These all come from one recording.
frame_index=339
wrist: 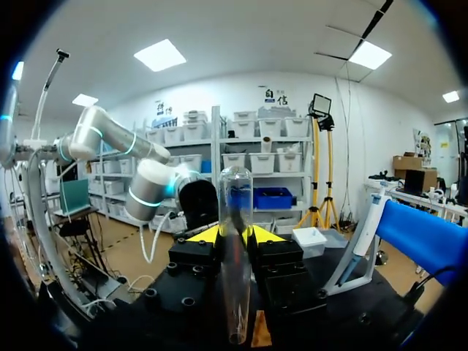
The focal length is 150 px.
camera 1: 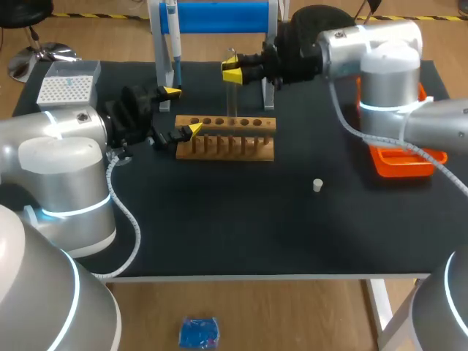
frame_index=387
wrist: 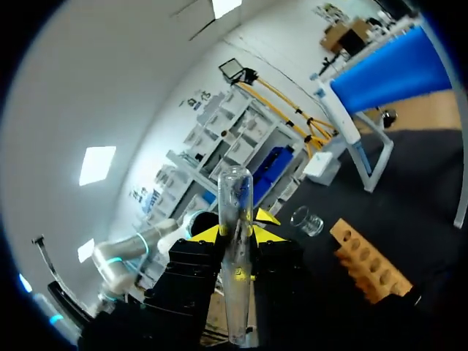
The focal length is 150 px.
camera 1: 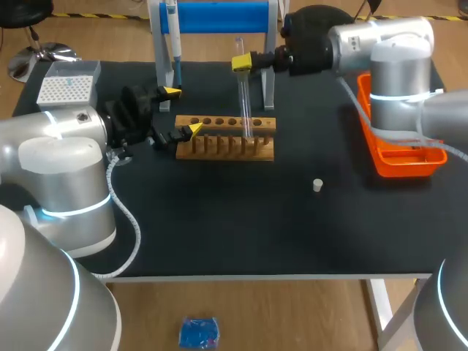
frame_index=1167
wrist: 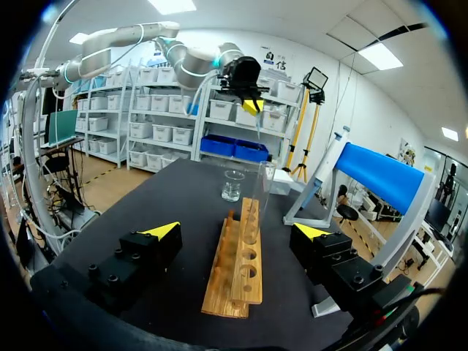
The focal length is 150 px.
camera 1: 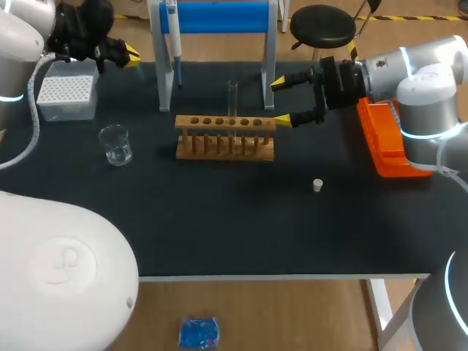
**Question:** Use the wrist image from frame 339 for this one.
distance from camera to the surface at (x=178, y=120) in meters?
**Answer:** Maybe 2.48 m.

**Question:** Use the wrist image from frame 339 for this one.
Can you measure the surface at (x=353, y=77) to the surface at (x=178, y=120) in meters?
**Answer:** 3.32 m

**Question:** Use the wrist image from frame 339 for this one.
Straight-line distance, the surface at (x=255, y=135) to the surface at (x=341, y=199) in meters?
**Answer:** approx 1.78 m

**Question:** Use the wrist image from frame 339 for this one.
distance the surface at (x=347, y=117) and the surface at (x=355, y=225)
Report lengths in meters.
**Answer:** They're about 1.81 m apart.

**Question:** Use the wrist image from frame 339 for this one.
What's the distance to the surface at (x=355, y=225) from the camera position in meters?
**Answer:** Roughly 1.89 m from the viewpoint.

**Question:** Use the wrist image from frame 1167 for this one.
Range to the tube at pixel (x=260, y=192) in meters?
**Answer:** The camera is 0.19 m from the tube at pixel (x=260, y=192).

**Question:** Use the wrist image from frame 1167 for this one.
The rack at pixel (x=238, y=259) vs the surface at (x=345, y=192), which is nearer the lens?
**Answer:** It's the rack at pixel (x=238, y=259).

